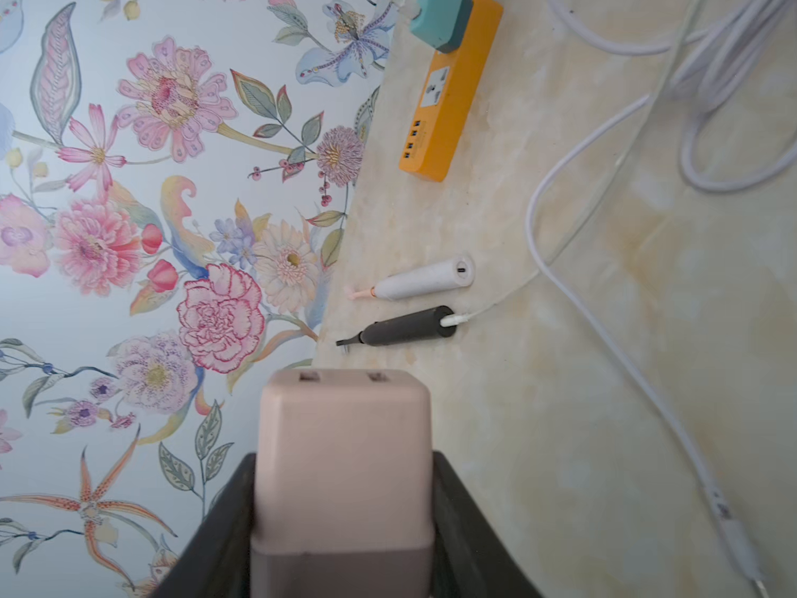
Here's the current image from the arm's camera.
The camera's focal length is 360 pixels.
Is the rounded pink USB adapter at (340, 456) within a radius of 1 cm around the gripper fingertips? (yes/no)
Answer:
No.
